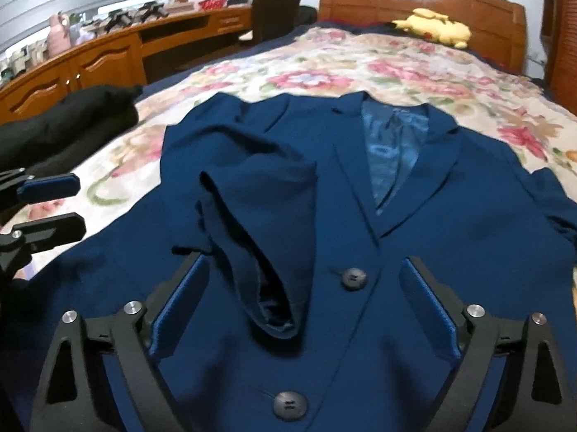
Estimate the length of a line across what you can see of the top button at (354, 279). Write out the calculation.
Physical size: about 1.8 cm
Opposite edges: (341, 279), (367, 279)
Size in the image = 367 - 341 = 26 px
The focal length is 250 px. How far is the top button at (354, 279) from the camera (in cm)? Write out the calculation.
Depth = focal length * physical size / size in the image = 250 * 1.8 / 26 = 17.3 cm
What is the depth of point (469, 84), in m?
0.695
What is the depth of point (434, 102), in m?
0.485
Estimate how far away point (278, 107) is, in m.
0.397
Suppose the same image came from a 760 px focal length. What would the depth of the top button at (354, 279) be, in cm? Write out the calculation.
Depth = focal length * physical size / size in the image = 760 * 1.8 / 26 = 52.6 cm
